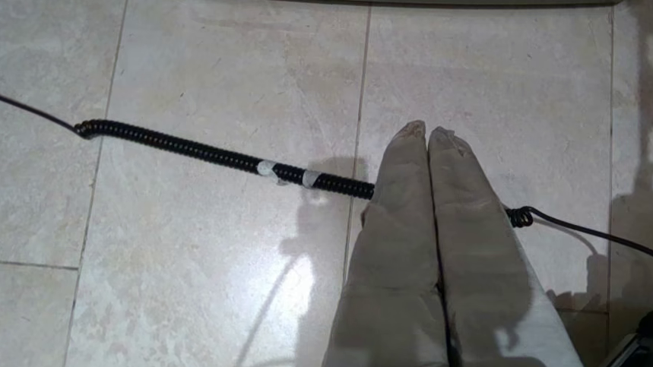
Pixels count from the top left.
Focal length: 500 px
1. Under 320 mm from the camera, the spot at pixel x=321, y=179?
Nope.
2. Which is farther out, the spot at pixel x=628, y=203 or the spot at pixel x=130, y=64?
The spot at pixel x=130, y=64.
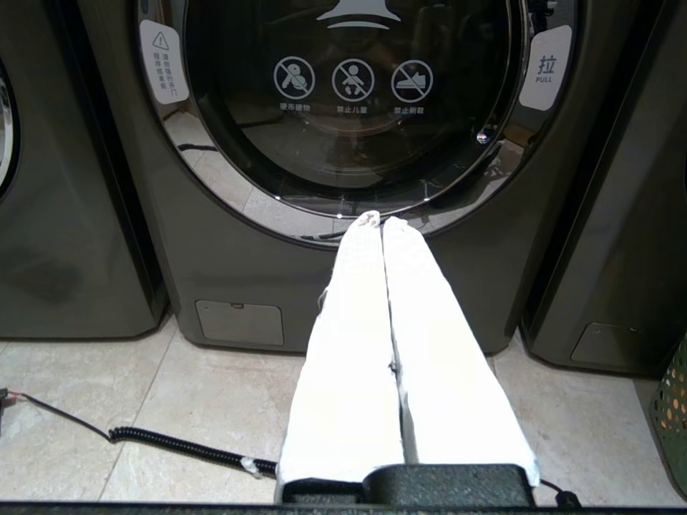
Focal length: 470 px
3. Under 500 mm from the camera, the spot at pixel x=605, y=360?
Nope.
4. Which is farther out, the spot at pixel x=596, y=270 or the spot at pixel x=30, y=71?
The spot at pixel x=596, y=270.
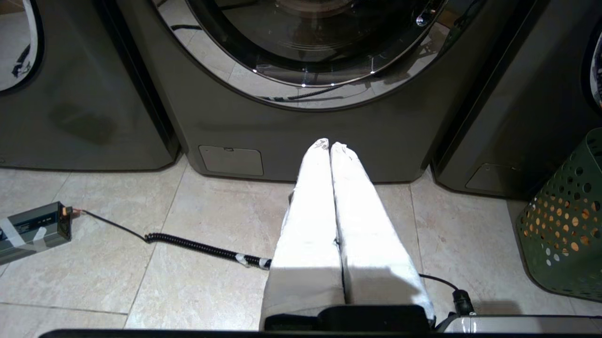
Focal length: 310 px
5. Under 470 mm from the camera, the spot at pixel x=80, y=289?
Nope.
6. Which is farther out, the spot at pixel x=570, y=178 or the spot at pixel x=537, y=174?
The spot at pixel x=537, y=174.
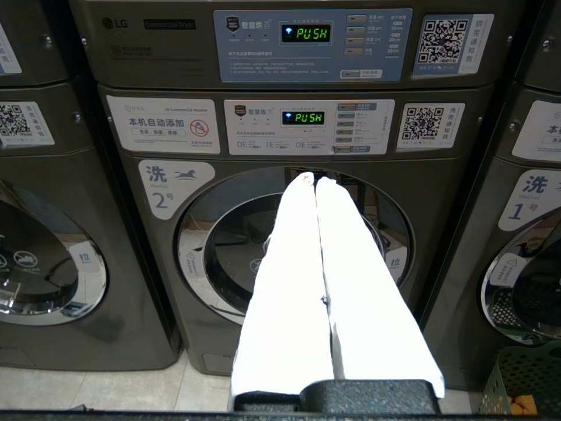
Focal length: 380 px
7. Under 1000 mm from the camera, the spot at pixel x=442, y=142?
Yep.
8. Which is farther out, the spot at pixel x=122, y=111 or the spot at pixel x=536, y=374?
The spot at pixel x=536, y=374.
